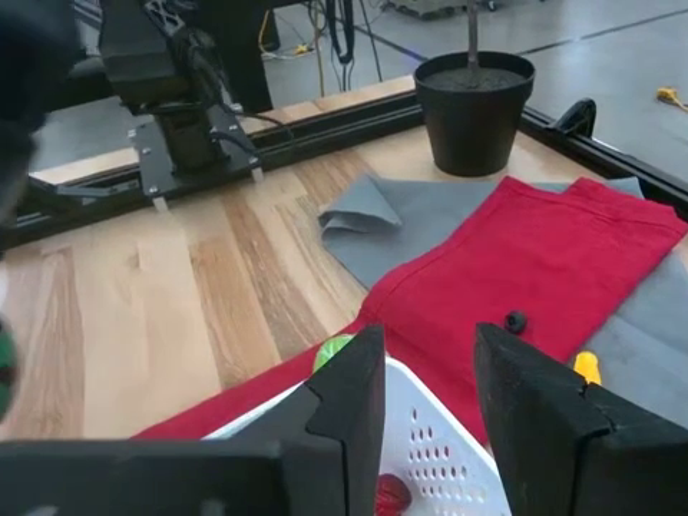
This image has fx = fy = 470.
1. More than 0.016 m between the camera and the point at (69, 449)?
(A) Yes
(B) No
A
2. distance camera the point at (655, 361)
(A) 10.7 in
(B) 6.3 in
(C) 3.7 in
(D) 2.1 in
A
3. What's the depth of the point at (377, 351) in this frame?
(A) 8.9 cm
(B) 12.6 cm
A
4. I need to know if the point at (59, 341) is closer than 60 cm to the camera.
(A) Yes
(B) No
A
